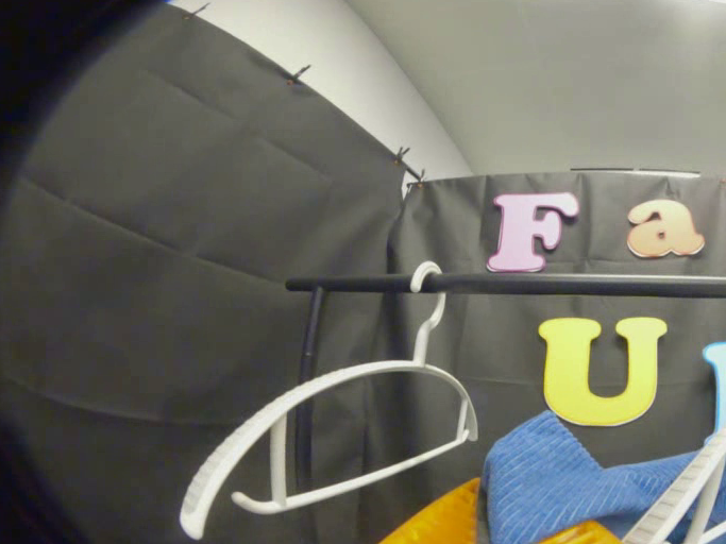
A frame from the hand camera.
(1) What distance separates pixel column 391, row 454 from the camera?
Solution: 811 millimeters.
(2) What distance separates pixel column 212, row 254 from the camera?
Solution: 788 millimeters.
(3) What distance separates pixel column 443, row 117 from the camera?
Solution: 2410 millimeters.
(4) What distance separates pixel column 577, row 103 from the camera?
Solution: 1682 millimeters.
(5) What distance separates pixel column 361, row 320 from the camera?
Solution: 1051 millimeters.
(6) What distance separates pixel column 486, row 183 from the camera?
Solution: 1170 millimeters.
